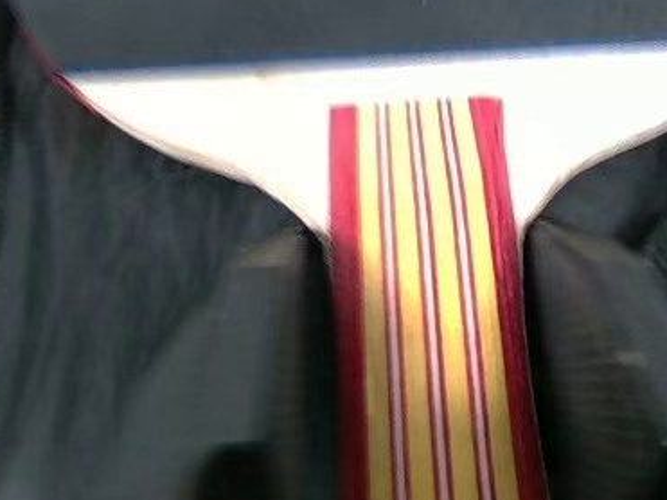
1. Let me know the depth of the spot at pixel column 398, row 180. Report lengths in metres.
0.090
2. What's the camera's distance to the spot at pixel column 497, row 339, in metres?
0.083
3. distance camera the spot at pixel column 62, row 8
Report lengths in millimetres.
111
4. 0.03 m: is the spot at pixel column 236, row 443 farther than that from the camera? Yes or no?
yes
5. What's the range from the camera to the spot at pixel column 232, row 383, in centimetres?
6.3
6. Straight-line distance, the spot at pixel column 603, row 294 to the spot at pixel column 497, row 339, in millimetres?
17
